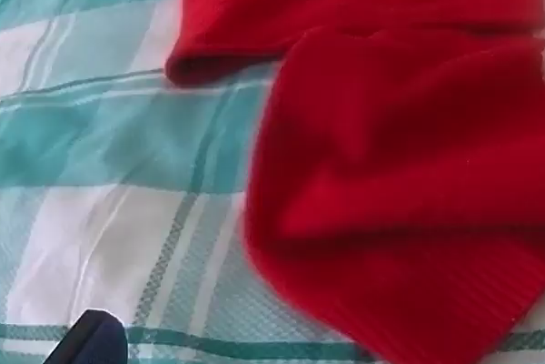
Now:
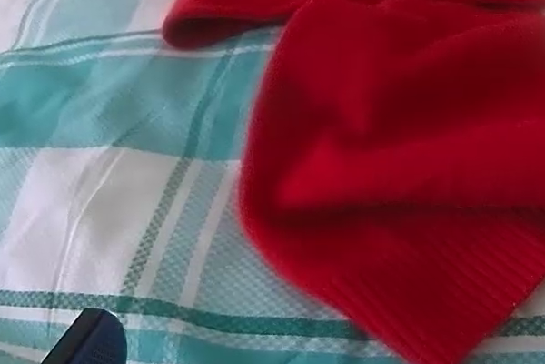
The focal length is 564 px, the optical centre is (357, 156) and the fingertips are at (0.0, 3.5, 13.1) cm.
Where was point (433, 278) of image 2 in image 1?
[434, 298]
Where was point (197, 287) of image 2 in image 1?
[206, 316]
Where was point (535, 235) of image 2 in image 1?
[532, 252]
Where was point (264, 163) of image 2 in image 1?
[267, 195]
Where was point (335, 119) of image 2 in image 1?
[333, 150]
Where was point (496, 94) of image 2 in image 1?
[489, 117]
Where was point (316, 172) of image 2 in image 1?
[316, 201]
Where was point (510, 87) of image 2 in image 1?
[503, 110]
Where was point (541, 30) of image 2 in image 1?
[532, 52]
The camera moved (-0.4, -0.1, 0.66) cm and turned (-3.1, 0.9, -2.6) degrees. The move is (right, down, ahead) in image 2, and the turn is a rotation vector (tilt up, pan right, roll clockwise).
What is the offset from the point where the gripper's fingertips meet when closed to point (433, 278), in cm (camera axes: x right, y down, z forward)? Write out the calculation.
Same point in image 1: (434, 298)
Lens distortion: small
With the camera's turn undone = (434, 298) rotated by (3.1, -0.9, 2.6) degrees = (418, 269)
Parallax in x = 418 − 433 = -15 px
Pixels from centre = 418 − 357 = 61 px
Depth = (focal length × move right − pixels from centre × move ahead) ÷ parallax = (564 × (-0.4) − 61 × 0.66) ÷ (-15) = (-225.6 − 40.26) ÷ (-15) = -265.86 ÷ (-15) = 17.7 cm
Right of the camera = (x − centre x) × depth ÷ focal length = (433 − 357) × 17.7 ÷ 564 = 2.4 cm
Down from the camera = (y − centre y) × depth ÷ focal length = (278 − 156) × 17.7 ÷ 564 = 3.8 cm
From the fingertips = (right, down, depth) − fingertips = (2.4, 3.8, 17.7) − (0.0, 3.5, 13.1) = (2.4, 0.3, 4.6) cm
If I closed now, would that point be between the fingertips? no
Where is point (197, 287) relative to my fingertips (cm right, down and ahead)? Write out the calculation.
Same point in image 1: (206, 316)
Lens distortion: too large to triangulate
Depth by eye ≈ 18.9 cm
Right of the camera ≈ -5.6 cm
Down from the camera ≈ 4.6 cm
From the fingertips = (right, down, depth) − fingertips = (-5.6, 4.6, 18.9) − (0.0, 3.5, 13.1) = (-5.6, 1.1, 5.8) cm
If I closed now, would that point be between the fingertips? no
